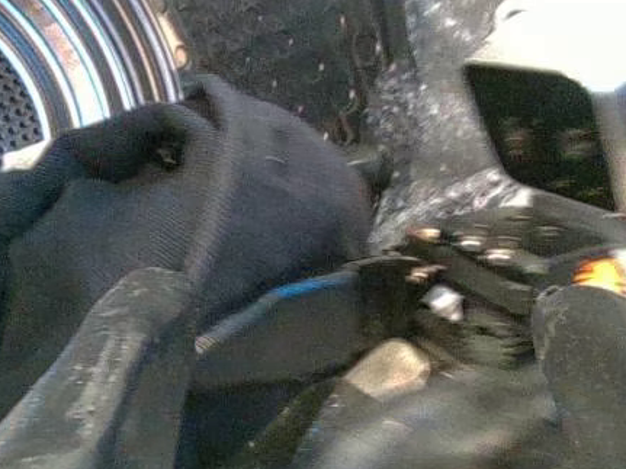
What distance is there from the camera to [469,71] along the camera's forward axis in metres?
0.152

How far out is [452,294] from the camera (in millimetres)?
154

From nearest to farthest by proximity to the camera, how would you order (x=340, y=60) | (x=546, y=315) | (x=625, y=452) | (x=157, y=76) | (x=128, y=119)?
(x=625, y=452) → (x=546, y=315) → (x=128, y=119) → (x=340, y=60) → (x=157, y=76)

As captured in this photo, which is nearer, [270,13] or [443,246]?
[443,246]

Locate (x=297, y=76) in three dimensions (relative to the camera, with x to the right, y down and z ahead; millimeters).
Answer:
(-14, -140, 519)

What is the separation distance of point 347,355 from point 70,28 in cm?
57.7

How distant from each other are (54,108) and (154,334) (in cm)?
64.1

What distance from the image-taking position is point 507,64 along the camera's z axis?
0.135 metres

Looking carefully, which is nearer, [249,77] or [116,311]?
[116,311]

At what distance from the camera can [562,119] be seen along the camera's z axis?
5.23 inches

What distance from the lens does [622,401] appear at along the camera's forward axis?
0.072 meters

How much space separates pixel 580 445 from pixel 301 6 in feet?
1.481

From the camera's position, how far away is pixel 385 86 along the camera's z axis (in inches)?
12.76

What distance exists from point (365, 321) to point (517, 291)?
0.050 meters

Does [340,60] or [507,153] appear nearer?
[507,153]

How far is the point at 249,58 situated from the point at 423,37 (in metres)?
0.294

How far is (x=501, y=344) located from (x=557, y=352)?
47 mm

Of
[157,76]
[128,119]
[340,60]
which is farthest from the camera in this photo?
[157,76]

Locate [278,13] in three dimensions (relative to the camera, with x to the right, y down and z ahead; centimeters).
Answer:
(-3.0, -18.7, 49.6)

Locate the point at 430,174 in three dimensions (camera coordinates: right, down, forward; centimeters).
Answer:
(6.0, -3.0, 29.5)

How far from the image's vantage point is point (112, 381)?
0.216 feet

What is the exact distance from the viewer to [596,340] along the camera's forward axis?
0.259 feet

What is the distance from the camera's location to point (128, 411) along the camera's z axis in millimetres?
63
